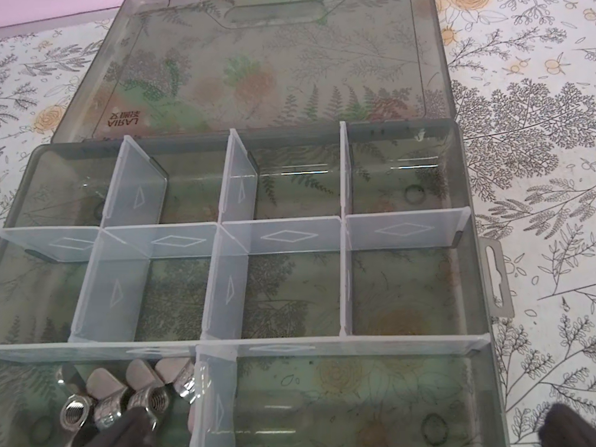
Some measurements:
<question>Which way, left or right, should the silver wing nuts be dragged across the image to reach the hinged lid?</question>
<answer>Right.</answer>
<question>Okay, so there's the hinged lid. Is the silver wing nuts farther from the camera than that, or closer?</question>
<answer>Closer.</answer>
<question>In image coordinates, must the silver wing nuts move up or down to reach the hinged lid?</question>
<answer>Up.</answer>
